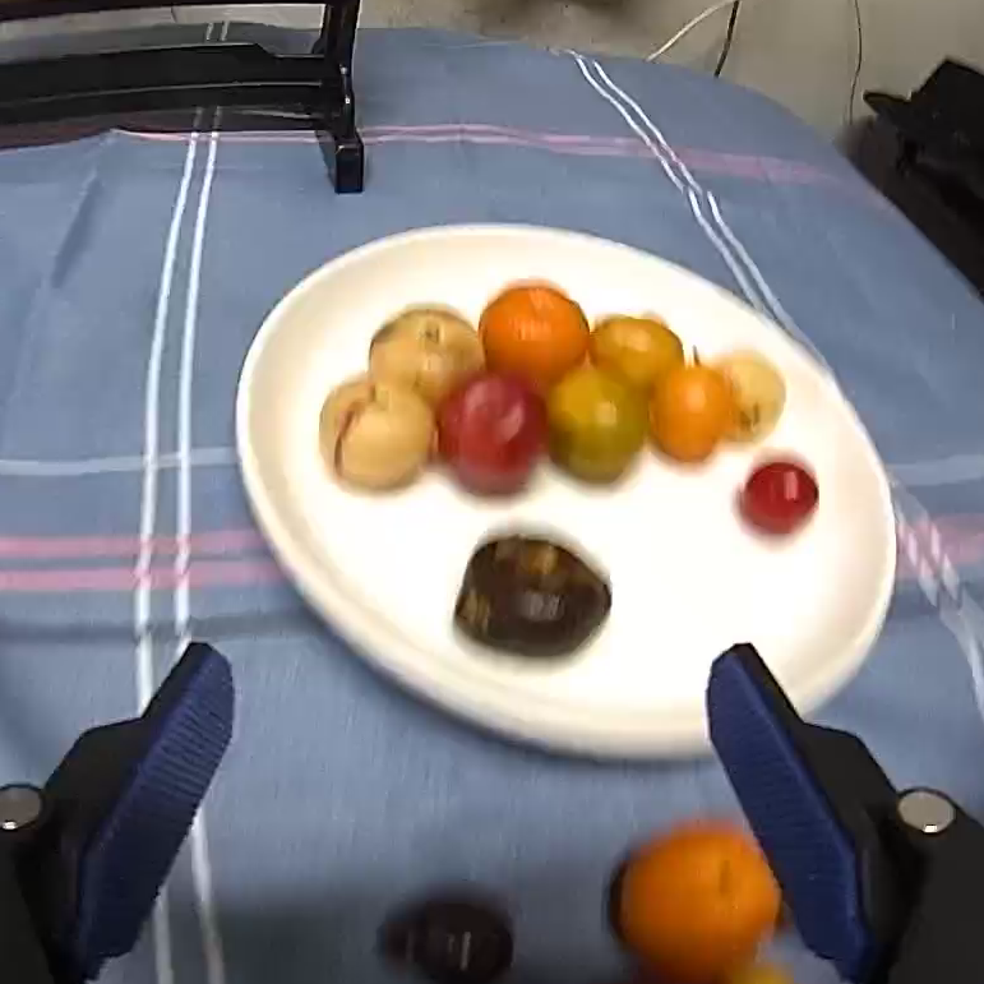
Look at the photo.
**Test: the dark fruit at (492, 421) width greater than 1.6 centimeters?**
yes

**Give me the range from the camera to the dark fruit at (492, 421). Report lengths in cm. A rough figure will do.**
~26 centimeters

**For my depth test, please say which of the orange fruit at (697, 899) and the white plate is the farther object.**
the white plate

